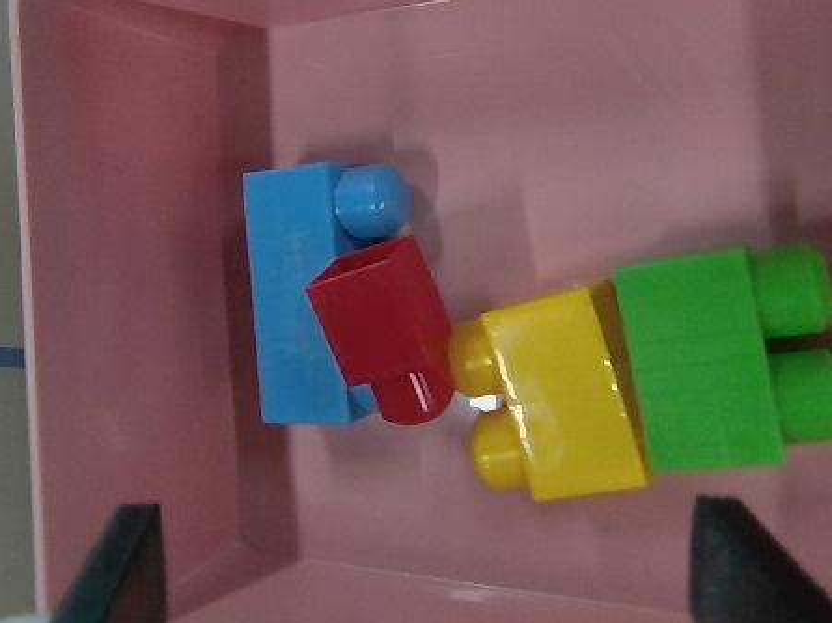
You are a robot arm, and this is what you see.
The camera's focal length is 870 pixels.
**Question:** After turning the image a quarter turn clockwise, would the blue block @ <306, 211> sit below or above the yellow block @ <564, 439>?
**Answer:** Above

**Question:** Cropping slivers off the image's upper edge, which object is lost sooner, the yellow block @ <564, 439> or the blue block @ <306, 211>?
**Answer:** The blue block

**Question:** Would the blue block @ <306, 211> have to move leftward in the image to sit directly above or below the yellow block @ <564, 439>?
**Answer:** No

